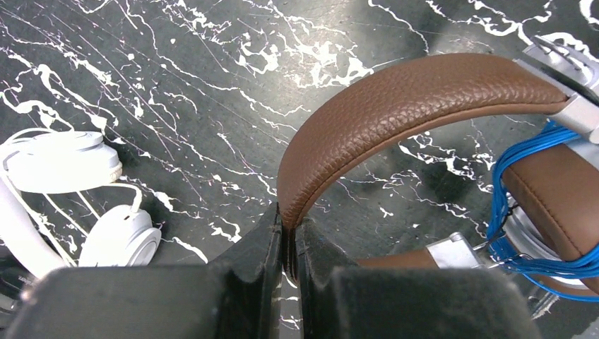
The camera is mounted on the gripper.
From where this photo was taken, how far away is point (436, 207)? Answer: approximately 0.320 m
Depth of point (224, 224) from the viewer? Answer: approximately 0.344 m
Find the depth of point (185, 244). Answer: approximately 0.353 m
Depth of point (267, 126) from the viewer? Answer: approximately 0.318 m
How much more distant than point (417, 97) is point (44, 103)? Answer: approximately 0.238 m
